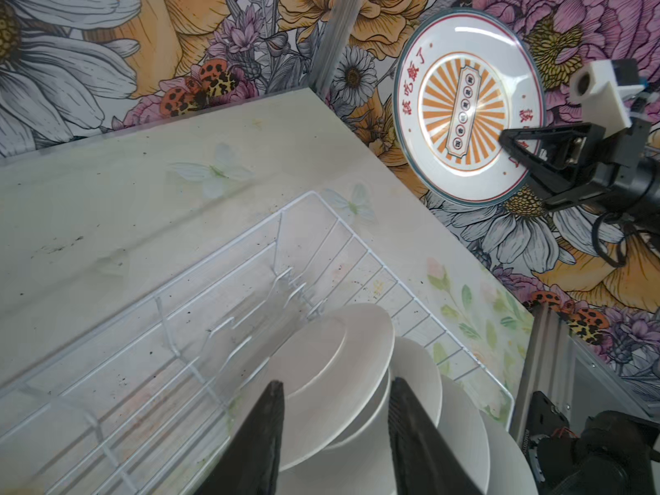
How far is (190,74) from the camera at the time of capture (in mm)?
457

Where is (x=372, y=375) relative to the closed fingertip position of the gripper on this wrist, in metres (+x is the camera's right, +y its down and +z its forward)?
(0.030, 0.042, 0.116)

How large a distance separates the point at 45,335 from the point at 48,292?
43 mm

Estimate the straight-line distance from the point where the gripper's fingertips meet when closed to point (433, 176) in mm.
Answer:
252

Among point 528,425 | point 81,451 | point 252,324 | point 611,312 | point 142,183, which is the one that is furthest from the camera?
point 611,312

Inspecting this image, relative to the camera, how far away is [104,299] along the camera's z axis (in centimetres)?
31.4

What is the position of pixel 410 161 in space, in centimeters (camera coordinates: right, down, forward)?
(8.4, -8.5, 28.6)

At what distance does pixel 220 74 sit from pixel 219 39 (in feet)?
0.198

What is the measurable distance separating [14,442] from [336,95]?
0.749m

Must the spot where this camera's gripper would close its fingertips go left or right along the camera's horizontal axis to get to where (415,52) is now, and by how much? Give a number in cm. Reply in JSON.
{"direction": "right", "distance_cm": 8.2}

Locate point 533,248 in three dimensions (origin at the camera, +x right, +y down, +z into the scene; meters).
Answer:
(0.432, 0.001, 0.577)

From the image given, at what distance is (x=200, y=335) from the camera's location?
33.1 cm

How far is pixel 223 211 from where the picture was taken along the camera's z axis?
16.49 inches

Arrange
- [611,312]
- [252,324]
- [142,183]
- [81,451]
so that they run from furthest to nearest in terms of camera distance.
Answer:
[611,312]
[142,183]
[252,324]
[81,451]

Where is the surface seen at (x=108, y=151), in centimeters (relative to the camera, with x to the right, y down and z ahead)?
(-31.0, -12.6, 39.5)

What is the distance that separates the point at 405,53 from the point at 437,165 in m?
0.106

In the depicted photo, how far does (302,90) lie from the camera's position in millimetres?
642

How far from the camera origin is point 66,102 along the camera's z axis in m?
0.362

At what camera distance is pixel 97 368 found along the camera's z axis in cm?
28.2

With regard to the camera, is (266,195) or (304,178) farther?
(304,178)

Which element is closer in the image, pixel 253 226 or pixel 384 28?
pixel 253 226

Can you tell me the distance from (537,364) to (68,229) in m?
0.749

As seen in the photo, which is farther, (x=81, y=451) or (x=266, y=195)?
(x=266, y=195)

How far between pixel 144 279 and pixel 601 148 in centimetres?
50.1

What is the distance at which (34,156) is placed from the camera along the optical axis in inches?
14.08

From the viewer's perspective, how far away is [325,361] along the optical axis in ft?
0.777

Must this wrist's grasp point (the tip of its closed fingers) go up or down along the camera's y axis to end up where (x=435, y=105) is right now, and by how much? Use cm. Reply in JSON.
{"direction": "up", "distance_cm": 18.5}
